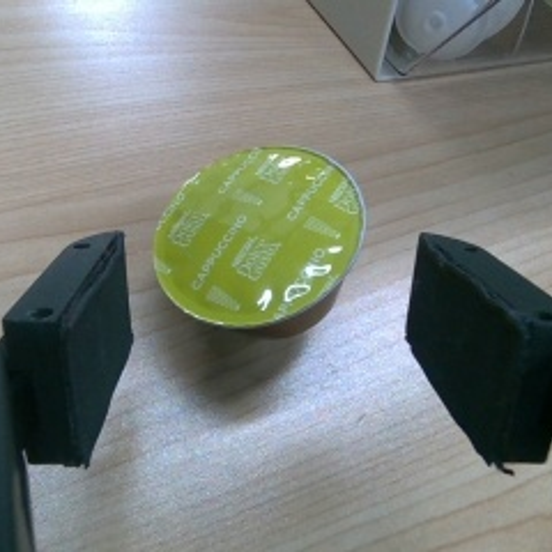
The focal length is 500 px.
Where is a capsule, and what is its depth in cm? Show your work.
Pixel: (258, 235)
Edge pixels: (155, 238), (362, 238)
Size in pixels = 362 − 155 = 207 px
Real size ≈ 5.2 cm
Distance = focal length × real size / size in pixels = 500 × 5.2 / 207 = 12.6 cm
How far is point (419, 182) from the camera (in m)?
0.192
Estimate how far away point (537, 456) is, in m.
0.079
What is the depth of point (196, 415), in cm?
13.0
